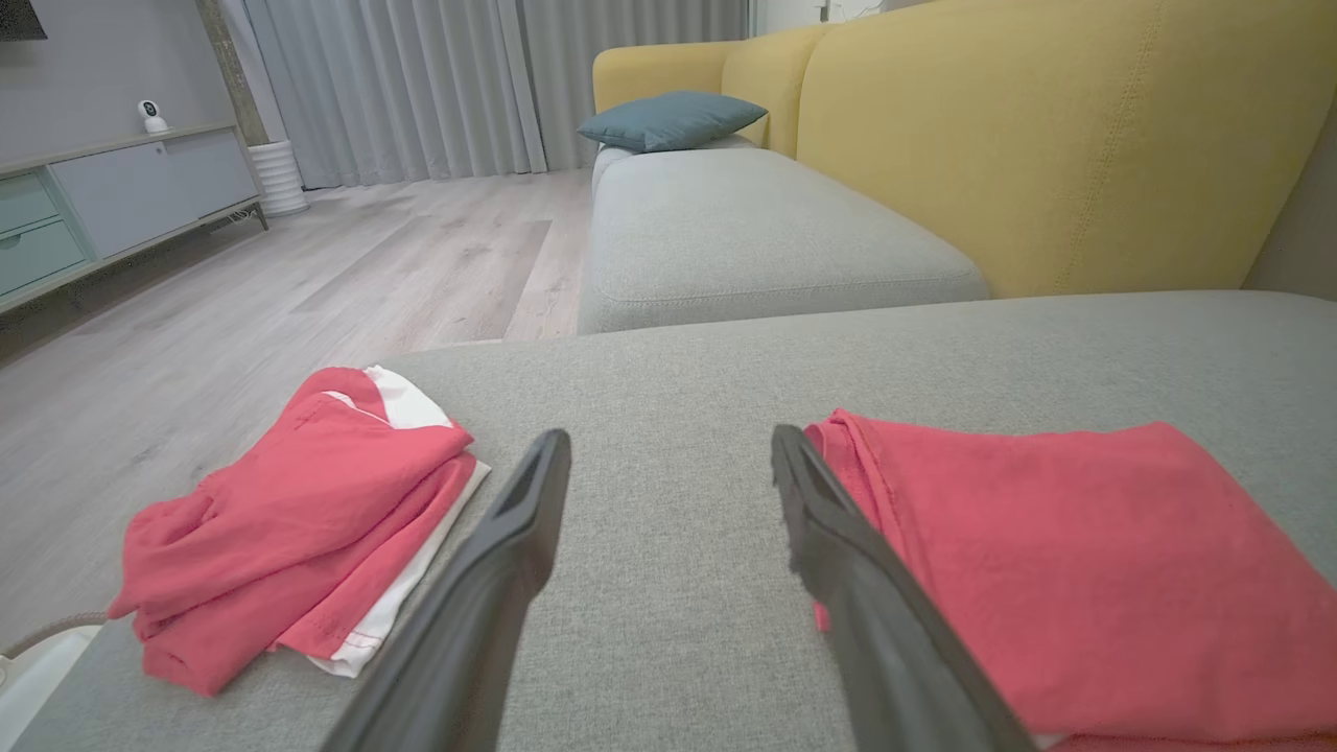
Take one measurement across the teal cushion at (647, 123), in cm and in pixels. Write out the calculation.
True span ~ 64.7 cm
Endpoints: (579, 131), (766, 110)
Apparent span = sqrt((766 - 579)**2 + (131 - 110)**2) = 188 px
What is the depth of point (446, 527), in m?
0.271
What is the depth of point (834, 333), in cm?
44.6
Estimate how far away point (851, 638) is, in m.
0.070
